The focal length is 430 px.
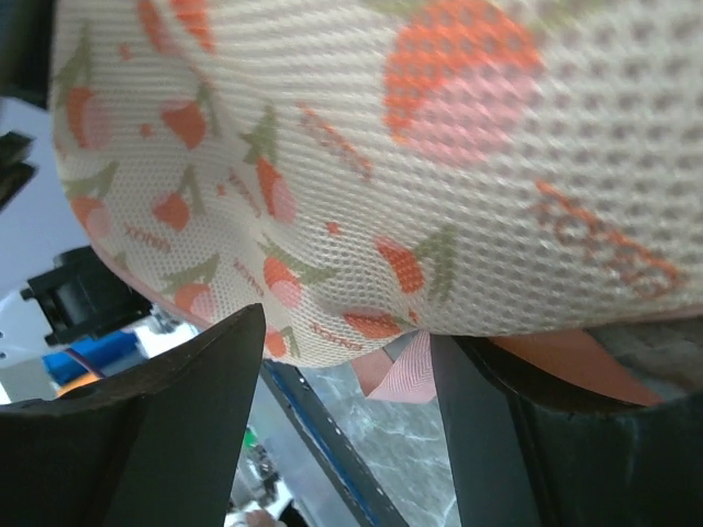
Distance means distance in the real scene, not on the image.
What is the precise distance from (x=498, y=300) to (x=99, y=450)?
76 millimetres

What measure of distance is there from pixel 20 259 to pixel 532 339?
779mm

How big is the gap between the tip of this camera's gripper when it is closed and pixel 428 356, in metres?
0.03

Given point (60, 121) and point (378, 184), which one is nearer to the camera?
point (378, 184)

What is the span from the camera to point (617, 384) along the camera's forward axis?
0.10 metres

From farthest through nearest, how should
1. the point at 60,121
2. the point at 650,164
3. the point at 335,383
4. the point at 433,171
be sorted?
the point at 335,383 > the point at 60,121 > the point at 433,171 > the point at 650,164

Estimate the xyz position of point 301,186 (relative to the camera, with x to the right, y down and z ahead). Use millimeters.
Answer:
(-16, -20, 116)

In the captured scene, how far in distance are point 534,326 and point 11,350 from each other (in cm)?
44.8

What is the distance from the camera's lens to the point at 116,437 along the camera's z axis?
0.202ft

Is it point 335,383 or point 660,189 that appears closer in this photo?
point 660,189

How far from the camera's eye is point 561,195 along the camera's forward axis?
7.2cm

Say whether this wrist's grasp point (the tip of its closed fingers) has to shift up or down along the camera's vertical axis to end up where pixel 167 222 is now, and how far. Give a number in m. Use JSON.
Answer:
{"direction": "up", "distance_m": 0.034}

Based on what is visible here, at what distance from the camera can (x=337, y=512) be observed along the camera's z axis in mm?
464

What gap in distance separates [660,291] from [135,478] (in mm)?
91

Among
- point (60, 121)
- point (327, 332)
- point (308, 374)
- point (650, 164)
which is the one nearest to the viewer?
point (650, 164)

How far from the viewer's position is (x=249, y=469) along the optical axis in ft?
2.96

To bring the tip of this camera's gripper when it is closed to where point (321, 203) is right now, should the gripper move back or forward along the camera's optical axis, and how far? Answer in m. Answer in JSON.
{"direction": "back", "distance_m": 0.035}

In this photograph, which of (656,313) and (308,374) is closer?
(656,313)

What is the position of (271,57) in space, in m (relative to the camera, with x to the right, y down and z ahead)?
(-0.020, -0.046, 0.098)

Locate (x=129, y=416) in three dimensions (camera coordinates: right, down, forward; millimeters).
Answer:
(-35, 24, 65)

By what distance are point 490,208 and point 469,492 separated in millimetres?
62

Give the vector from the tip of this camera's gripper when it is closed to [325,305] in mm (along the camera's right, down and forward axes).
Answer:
(-6, -4, -10)

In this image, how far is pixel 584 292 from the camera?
80 millimetres

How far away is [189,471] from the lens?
8.6 centimetres

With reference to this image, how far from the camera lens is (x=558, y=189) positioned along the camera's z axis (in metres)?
0.07

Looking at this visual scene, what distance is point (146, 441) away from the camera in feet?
0.23

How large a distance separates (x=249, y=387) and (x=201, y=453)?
1.53 inches
